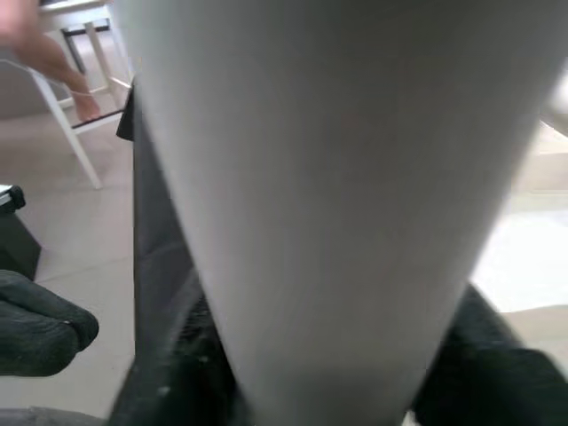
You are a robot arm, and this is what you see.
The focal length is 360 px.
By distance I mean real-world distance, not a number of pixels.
The distance of point (x=406, y=244) from point (x=305, y=188) is about 0.016 m.
Along the camera's viewing axis, point (x=383, y=96) is 0.038 m out.
For point (x=486, y=306) versus point (x=481, y=144), the deeper object is point (x=486, y=306).
In camera coordinates, point (x=305, y=188) has a depth of 0.044 m.
The distance separating point (x=486, y=306) and point (x=230, y=147) is roughly 0.056 m.
